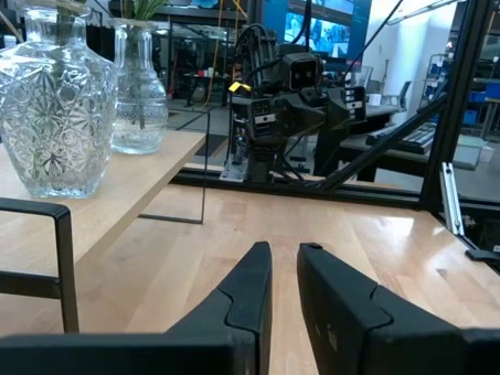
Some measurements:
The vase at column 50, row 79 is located 7.3 inches from the end effector's fingertips.
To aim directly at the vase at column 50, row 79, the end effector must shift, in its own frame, up.
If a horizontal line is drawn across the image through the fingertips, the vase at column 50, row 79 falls above it.
